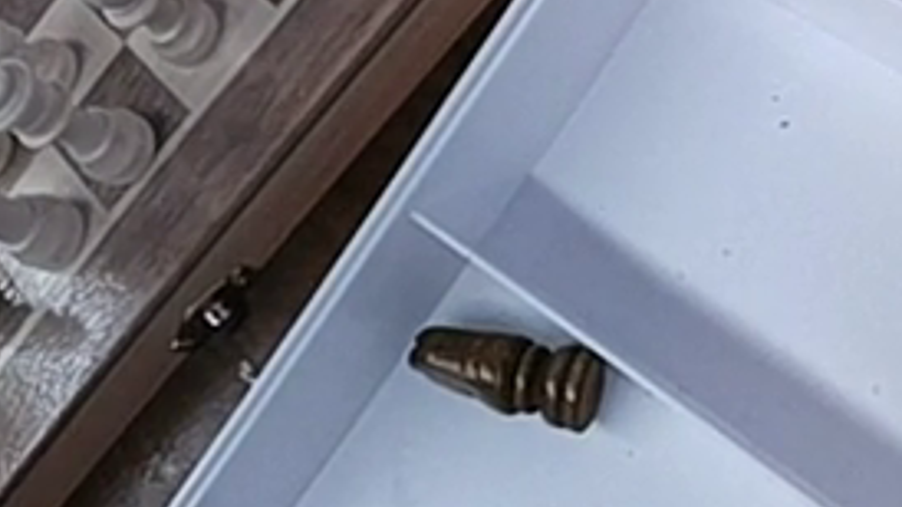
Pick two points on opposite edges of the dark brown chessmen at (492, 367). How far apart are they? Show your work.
True size ≈ 3.9 cm
Opposite edges: (412, 347), (600, 395)
Size in pixels = √((600 - 412)² + (395 - 347)²) = 194 px
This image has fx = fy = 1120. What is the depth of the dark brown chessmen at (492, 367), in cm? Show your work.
Depth = focal length · true size / size in pixels = 1120 · 3.9 / 194 = 22.5 cm
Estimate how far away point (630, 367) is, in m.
0.21
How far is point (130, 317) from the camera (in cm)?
24.5
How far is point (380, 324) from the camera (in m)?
0.22
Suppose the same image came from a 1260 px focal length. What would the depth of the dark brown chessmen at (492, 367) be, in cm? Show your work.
Depth = focal length · true size / size in pixels = 1260 · 3.9 / 194 = 25.3 cm
